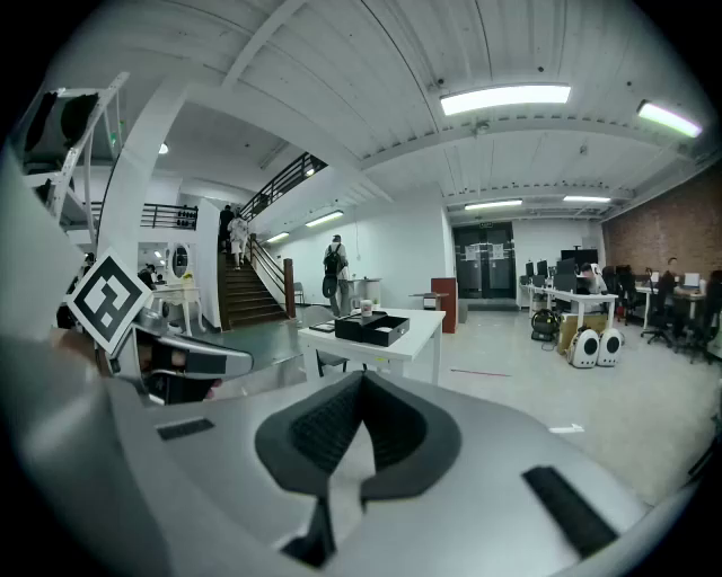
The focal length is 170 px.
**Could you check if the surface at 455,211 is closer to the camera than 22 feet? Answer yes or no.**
Yes

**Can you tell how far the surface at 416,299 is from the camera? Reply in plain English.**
11.1 feet from the camera.

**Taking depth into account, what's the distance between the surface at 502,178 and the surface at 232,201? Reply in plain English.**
I'd say 23.2 feet.

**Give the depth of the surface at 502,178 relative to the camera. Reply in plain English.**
It's about 8.0 feet away.

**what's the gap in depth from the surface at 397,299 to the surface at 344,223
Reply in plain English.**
About 2.1 feet further away.

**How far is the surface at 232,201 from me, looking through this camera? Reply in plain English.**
Its depth is about 13.7 feet.

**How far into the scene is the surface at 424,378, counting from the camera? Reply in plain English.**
I'd estimate 5.3 feet.

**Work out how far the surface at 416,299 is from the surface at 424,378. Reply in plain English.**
About 6.5 feet, straight-line.

